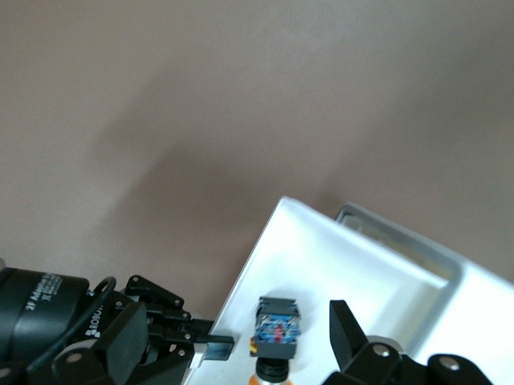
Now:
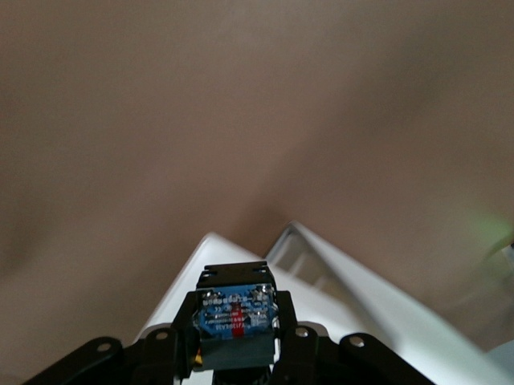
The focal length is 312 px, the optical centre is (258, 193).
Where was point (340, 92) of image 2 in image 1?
[378, 70]
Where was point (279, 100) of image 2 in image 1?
[318, 86]
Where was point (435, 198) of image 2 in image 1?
[504, 168]
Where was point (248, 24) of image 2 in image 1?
[281, 22]
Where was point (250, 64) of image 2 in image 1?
[287, 57]
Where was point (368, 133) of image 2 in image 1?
[414, 107]
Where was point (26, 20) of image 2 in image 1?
[103, 51]
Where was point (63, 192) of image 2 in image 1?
[133, 192]
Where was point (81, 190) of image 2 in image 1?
[148, 189]
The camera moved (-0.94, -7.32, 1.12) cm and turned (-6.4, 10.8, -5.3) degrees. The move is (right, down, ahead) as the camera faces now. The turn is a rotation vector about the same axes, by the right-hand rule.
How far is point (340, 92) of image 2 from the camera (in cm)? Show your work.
In image 1: (378, 70)
Lens distortion: small
Corrected for the turn = (378, 70) rotated by (6.4, -10.8, 5.3) degrees = (331, 45)
Shift in y = 45 - 92 = -47 px
Pixels from centre = 45 - 193 = -148 px
Depth = (focal length · move down - pixels from centre · move ahead) / shift = (312 · (-7.32) - (-148) · 1.12) / (-47) = (-2283.84 - (-165.76)) / (-47) = -2118.08 / (-47) = 45.1 cm
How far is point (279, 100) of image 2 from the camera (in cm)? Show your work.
In image 1: (318, 86)
Lens distortion: small
Corrected for the turn = (318, 86) rotated by (6.4, -10.8, 5.3) degrees = (271, 52)
Shift in y = 52 - 100 = -48 px
Pixels from centre = 52 - 193 = -141 px
Depth = (focal length · move down - pixels from centre · move ahead) / shift = (312 · (-7.32) - (-141) · 1.12) / (-48) = (-2283.84 - (-157.92)) / (-48) = -2125.92 / (-48) = 44.3 cm
